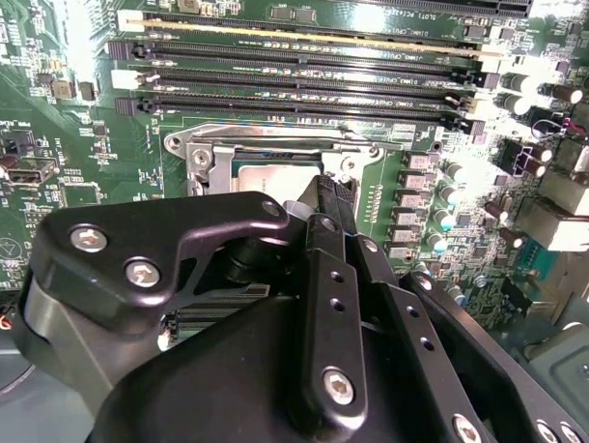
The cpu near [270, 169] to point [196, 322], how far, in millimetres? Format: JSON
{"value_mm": 102}
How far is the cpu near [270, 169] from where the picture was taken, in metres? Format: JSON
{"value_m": 0.177}
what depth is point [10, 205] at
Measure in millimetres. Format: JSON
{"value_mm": 180}
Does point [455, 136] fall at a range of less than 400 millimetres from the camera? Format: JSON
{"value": true}
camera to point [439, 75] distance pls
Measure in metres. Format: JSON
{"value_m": 0.170}
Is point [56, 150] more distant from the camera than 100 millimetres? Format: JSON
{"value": true}
